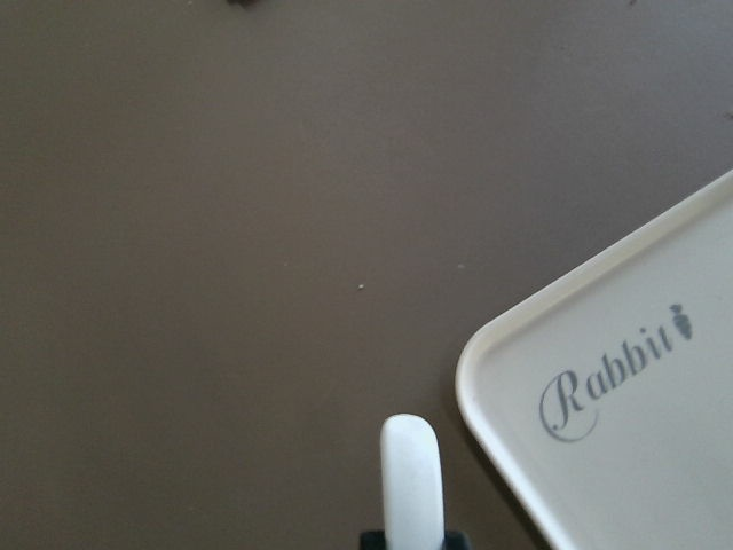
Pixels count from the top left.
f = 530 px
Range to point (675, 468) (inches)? 8.8 in
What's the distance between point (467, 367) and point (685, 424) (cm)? 9.6 cm
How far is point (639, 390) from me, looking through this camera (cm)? 23.7 cm
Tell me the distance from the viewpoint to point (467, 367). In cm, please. 24.0 cm
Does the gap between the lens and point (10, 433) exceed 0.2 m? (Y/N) Y
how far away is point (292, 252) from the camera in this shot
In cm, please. 28.5 cm
